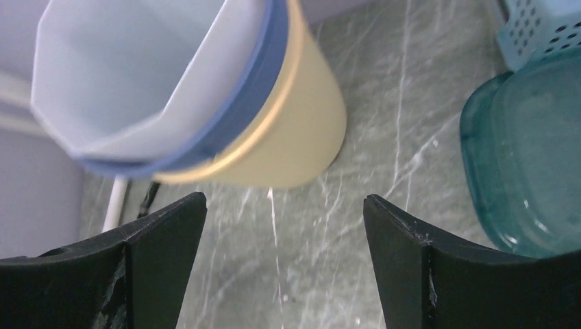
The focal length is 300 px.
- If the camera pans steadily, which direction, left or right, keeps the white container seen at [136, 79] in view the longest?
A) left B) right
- A
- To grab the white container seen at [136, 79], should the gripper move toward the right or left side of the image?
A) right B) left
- B
